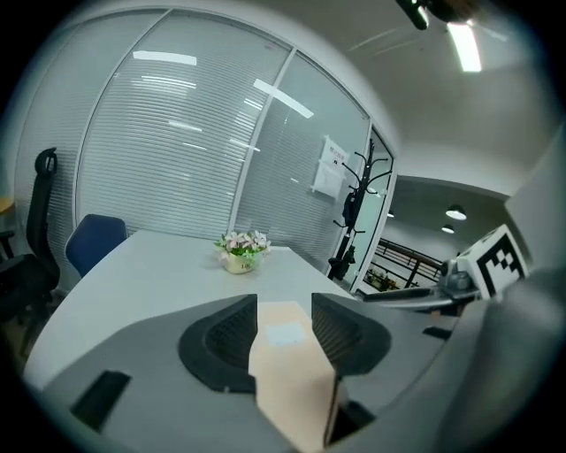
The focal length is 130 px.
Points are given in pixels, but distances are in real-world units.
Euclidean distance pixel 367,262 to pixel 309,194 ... 61.3 in
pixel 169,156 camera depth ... 20.5 in
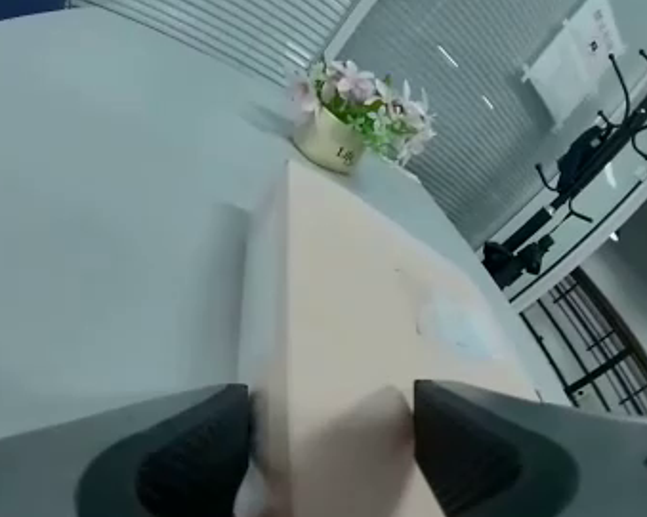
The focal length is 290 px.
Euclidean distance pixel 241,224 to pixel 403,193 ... 19.0 in
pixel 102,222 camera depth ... 6.2 in
